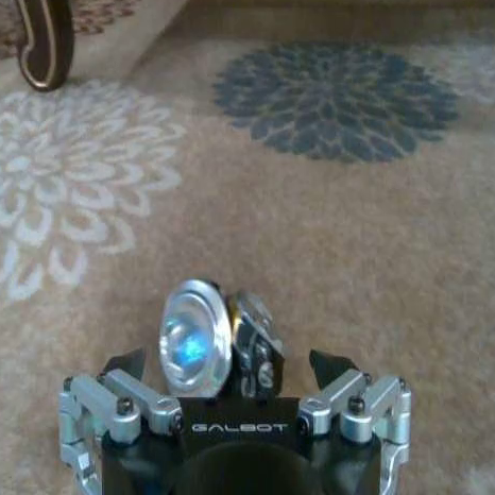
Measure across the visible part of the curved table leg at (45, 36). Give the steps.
True span: about 8.1 cm
Edges: (24, 38), (74, 35)
Apparent span = sqrt((74 - 24)^2 + (38 - 35)^2) = 50 px
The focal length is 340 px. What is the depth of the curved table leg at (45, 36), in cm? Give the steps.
Distance = focal length * true span / apparent span = 340 * 8.1 / 50 = 55.1 cm
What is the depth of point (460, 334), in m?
0.266
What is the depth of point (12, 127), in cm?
53.1
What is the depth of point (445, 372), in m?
0.247
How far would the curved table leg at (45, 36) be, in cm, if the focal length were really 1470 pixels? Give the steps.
Distance = focal length * true span / apparent span = 1470 * 8.1 / 50 = 238.1 cm
